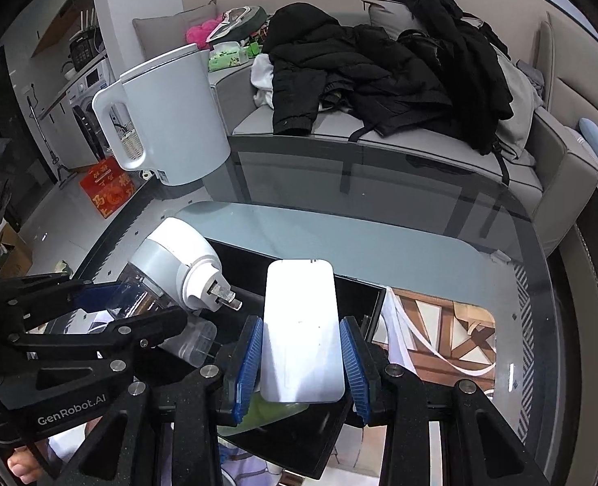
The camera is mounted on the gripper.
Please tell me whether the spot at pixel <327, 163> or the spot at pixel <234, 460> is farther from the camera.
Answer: the spot at pixel <327, 163>
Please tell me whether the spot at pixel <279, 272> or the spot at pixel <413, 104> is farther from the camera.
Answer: the spot at pixel <413, 104>
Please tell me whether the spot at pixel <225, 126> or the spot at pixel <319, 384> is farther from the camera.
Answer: the spot at pixel <225, 126>
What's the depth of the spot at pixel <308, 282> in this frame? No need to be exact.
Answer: about 14 centimetres
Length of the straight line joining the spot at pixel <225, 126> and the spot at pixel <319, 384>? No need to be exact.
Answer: about 76 centimetres
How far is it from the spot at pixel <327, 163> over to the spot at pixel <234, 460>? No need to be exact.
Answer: about 39 centimetres
